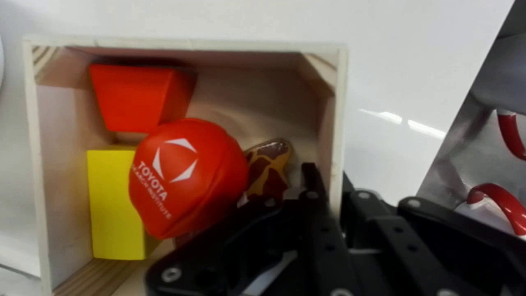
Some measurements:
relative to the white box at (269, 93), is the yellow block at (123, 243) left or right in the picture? Left.
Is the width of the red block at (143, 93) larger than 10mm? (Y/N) Y.
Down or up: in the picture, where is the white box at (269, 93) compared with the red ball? Up.
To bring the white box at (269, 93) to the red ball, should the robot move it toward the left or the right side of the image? Left.
